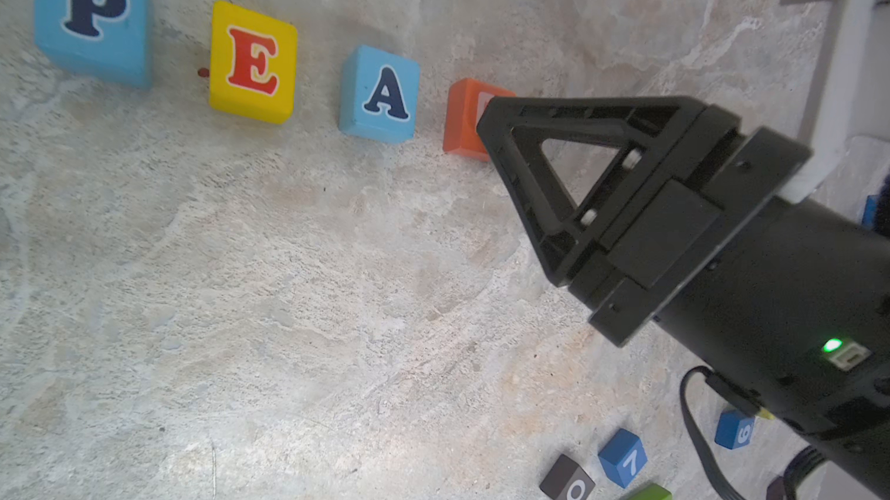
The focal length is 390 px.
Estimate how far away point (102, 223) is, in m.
0.144
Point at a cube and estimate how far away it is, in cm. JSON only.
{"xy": [253, 53], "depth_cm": 13.8}
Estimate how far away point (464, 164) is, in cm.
20.2
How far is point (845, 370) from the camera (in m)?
0.117
